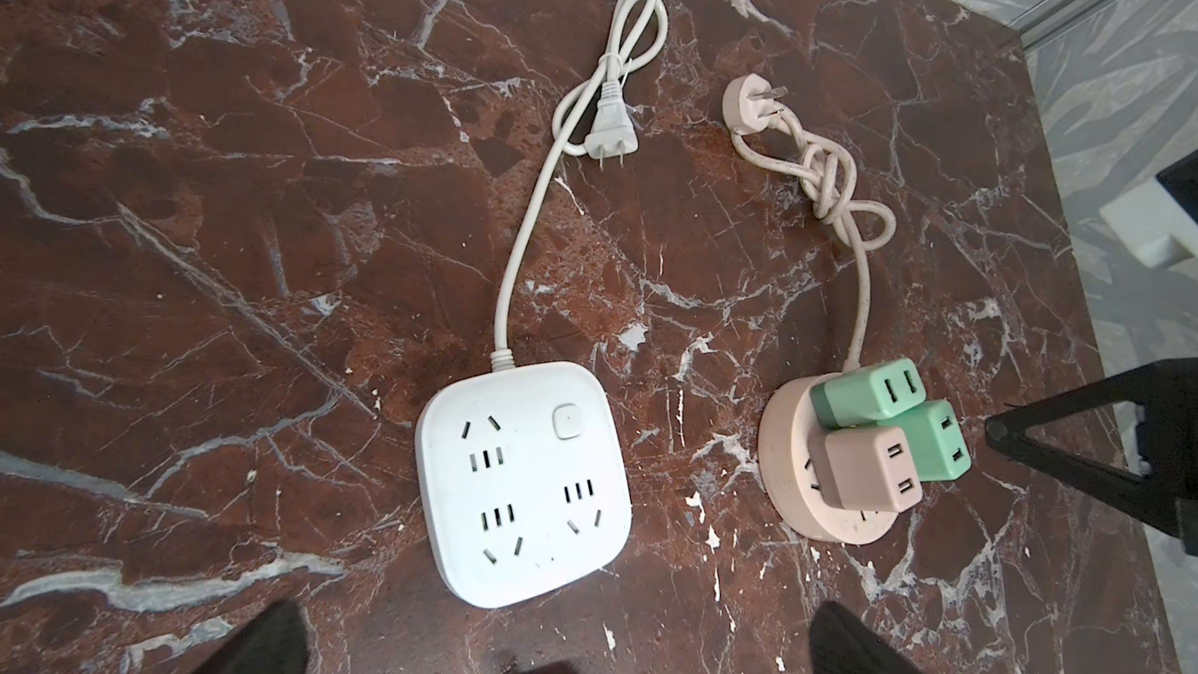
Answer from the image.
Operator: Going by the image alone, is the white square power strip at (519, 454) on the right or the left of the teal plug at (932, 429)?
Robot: Left.
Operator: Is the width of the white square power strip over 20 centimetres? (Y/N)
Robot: N.
